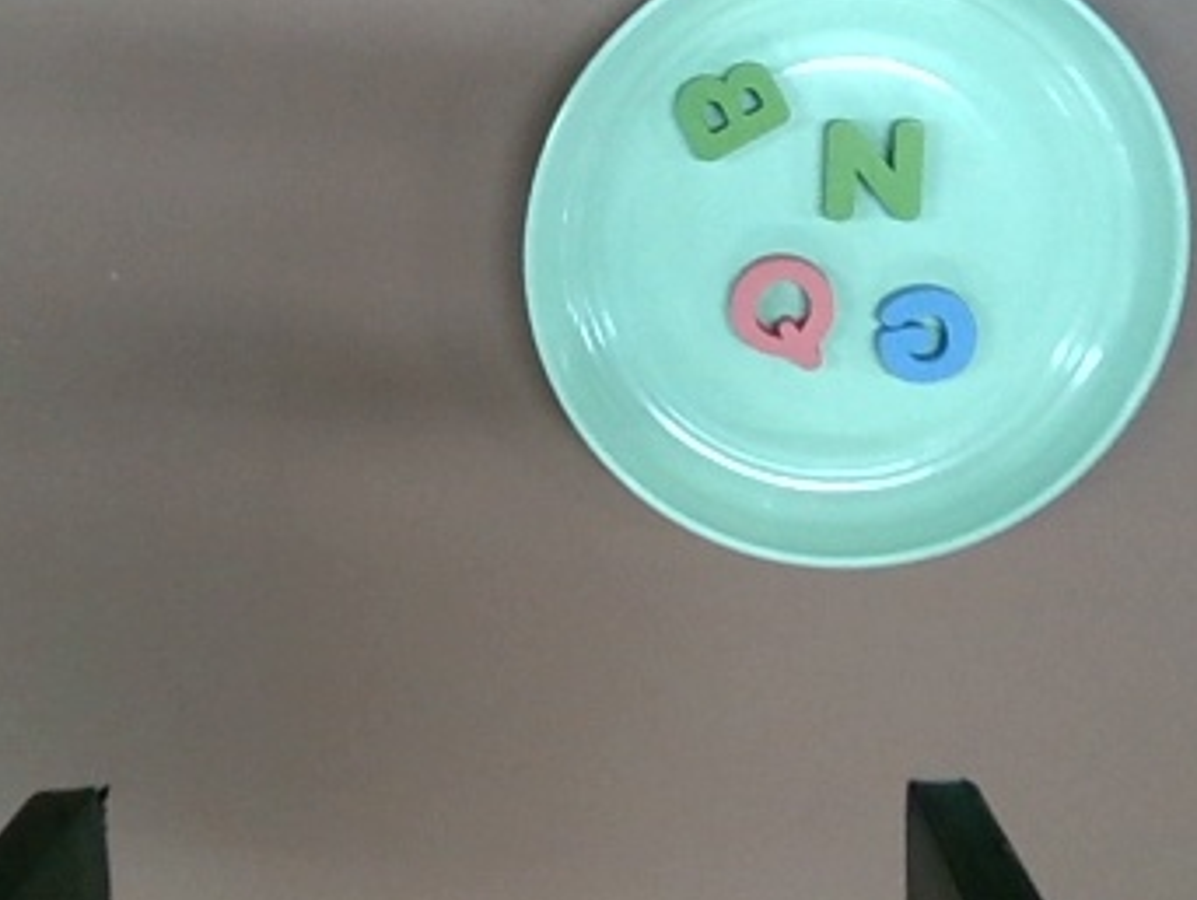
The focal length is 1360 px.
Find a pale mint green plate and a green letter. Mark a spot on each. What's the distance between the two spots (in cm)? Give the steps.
Pale mint green plate: pixel (988, 299), depth ≈ 42.3 cm
Green letter: pixel (848, 159), depth ≈ 41.1 cm
Gap across the image ≈ 6.3 cm
Depth gap = 42.3 − 41.1 = 1.2 cm
Total distance = √(gap across the image² + depth gap²) = √(6.3² + 1.2²) = 6.4 cm
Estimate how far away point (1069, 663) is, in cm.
46.0
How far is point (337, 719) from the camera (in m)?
0.482
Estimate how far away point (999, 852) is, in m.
0.128
